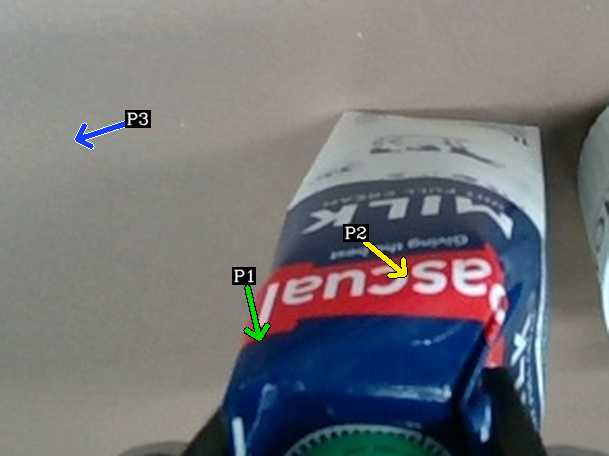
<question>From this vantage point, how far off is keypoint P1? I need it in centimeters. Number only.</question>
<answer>14.6</answer>
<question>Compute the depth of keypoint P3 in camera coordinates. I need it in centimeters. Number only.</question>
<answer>33.4</answer>
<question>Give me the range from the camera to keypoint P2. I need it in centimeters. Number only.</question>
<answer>15.4</answer>
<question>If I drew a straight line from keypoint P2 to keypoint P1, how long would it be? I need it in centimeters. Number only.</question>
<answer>3.0</answer>
